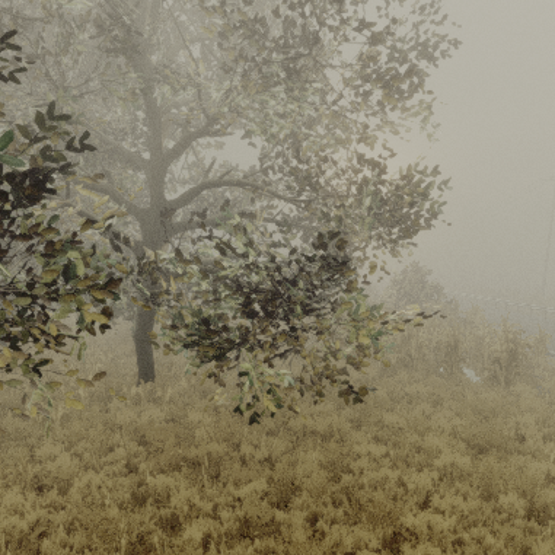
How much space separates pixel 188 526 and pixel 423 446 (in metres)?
4.16

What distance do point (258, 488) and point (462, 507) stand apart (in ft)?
9.09

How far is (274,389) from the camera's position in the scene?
6.48 metres

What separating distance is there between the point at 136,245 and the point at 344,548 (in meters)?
8.40

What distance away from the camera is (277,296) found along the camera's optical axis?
7806 millimetres

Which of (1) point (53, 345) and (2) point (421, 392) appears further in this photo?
(2) point (421, 392)

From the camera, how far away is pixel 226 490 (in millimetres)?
6645

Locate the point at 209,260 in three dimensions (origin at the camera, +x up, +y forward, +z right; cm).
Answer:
(39, 1305, -178)

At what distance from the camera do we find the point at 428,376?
1222 cm

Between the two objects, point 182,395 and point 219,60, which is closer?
point 182,395

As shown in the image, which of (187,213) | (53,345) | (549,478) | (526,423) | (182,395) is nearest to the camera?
(53,345)

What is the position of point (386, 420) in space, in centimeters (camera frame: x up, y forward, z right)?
(-294, 907, 225)

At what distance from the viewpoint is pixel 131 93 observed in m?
9.25

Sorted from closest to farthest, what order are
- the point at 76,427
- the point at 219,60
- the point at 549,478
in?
the point at 549,478 → the point at 76,427 → the point at 219,60

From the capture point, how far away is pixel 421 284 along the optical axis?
2387 cm

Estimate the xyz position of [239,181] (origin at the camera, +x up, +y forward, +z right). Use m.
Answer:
(2.01, 10.54, -0.75)

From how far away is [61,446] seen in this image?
27.0 feet

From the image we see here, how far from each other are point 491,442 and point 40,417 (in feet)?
28.4

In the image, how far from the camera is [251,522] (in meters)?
5.93

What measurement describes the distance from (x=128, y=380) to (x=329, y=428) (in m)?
6.36

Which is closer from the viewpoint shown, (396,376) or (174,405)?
(174,405)

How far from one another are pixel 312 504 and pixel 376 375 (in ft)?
25.6

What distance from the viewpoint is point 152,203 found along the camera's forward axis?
11.5 meters
